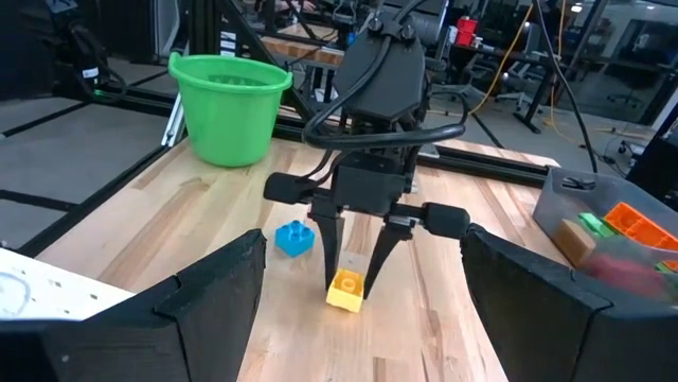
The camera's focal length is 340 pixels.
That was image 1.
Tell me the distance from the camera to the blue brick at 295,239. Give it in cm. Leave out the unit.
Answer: 37.1
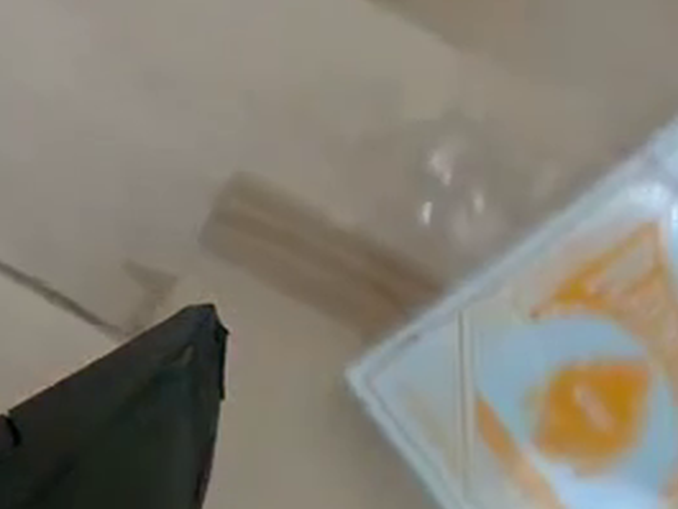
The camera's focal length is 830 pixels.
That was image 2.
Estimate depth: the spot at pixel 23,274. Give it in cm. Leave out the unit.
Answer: 18.6
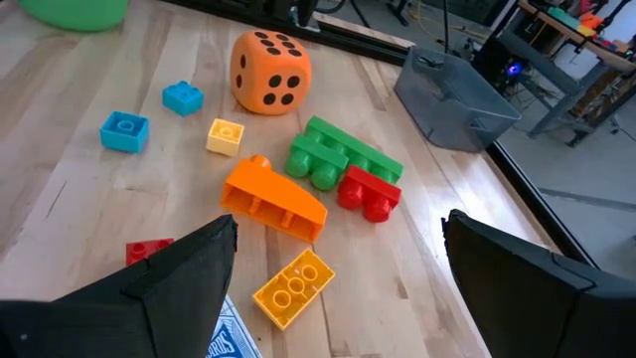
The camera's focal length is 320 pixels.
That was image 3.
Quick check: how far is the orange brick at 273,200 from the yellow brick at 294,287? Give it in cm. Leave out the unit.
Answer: 7.7
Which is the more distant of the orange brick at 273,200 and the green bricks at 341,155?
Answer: green bricks
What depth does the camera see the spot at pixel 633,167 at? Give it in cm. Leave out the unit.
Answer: 344.9
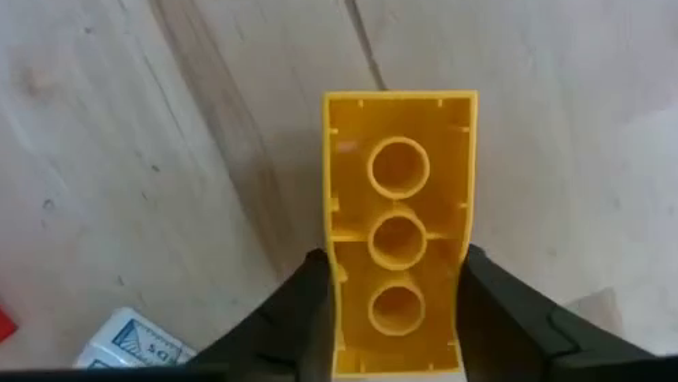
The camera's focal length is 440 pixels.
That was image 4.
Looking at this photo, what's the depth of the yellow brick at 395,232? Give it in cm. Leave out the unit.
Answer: 9.9
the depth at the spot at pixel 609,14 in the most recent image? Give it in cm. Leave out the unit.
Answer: 11.0
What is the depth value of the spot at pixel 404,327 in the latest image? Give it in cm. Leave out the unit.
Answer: 9.9
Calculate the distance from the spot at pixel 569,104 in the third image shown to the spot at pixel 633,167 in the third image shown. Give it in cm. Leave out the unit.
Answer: 140.5
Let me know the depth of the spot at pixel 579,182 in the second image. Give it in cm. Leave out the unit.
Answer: 17.2
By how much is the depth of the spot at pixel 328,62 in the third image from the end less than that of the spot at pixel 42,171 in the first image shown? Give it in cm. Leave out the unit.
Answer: 153.0
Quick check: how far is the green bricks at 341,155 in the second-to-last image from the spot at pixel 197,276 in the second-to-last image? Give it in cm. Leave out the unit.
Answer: 29.1
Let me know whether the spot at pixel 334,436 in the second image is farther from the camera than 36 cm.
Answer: Nope.
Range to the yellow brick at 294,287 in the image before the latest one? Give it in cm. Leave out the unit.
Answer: 24.8
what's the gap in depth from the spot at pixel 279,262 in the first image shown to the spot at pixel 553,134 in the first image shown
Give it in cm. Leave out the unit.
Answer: 345.1
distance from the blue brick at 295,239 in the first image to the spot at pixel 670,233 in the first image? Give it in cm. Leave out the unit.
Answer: 48.6
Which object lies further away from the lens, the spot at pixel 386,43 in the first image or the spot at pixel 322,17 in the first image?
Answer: spot at pixel 322,17 in the first image
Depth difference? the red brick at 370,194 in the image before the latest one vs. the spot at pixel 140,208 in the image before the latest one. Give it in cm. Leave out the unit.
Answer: 7.4
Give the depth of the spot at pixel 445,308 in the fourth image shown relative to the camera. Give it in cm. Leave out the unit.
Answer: 10.0
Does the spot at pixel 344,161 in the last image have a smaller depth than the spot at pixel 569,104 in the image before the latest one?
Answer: Yep.
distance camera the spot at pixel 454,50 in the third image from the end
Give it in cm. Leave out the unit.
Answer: 17.4
